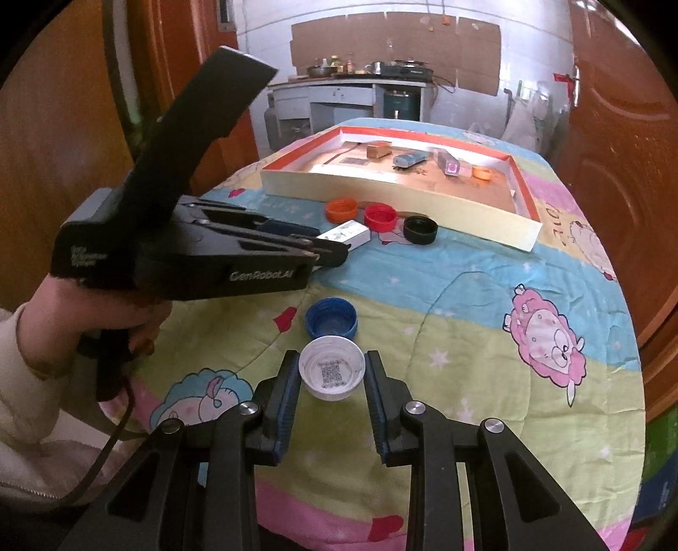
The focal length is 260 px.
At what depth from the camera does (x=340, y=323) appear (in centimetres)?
15.9

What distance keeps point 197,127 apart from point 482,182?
1.104 feet

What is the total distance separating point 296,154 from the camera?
32.4 centimetres

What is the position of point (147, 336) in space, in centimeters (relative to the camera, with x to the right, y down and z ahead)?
(-10.5, 2.6, 11.8)

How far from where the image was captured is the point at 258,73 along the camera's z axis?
0.230 ft

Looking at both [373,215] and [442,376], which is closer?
[442,376]

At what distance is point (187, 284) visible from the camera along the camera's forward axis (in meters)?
0.083

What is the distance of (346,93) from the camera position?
4.650ft

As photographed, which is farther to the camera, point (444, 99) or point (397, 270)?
point (444, 99)

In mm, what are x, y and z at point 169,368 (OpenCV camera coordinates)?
(-111, 53, 145)

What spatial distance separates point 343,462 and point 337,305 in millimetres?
91

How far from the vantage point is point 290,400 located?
85 millimetres

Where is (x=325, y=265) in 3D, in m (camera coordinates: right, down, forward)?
(-0.006, -0.017, 0.180)

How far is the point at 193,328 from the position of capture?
16.7 centimetres

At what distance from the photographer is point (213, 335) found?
0.533ft

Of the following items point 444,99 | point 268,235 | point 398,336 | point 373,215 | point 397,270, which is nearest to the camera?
point 268,235

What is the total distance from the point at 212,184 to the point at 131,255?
1.049 feet

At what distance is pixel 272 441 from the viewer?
0.217ft

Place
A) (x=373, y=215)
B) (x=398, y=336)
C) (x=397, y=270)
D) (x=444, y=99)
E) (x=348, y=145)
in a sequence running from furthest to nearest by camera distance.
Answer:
(x=444, y=99) → (x=348, y=145) → (x=373, y=215) → (x=397, y=270) → (x=398, y=336)

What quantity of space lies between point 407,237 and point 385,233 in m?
0.021

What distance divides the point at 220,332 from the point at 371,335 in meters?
0.100

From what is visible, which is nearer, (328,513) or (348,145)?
(328,513)

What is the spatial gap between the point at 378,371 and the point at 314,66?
8.462 feet
